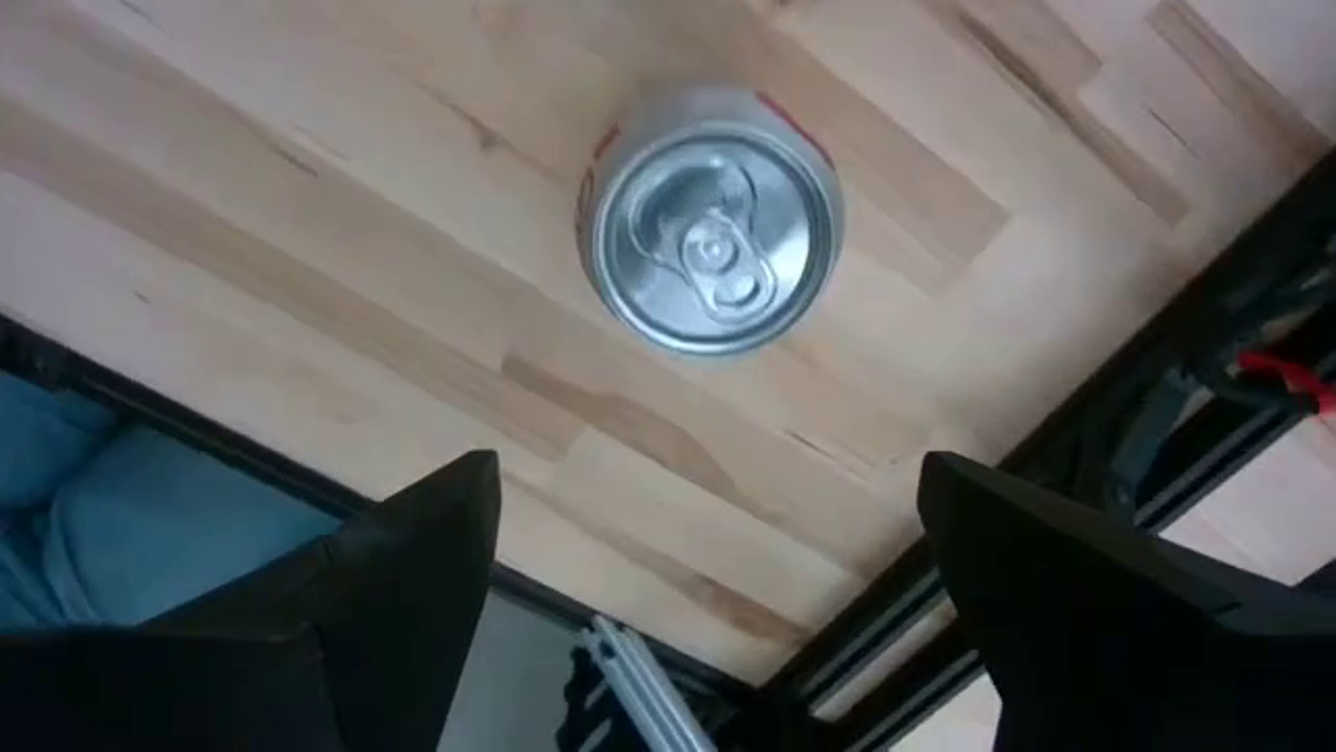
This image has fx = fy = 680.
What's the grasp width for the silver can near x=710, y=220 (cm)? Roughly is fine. 6 cm
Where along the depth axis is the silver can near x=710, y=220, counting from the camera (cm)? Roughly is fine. 15 cm
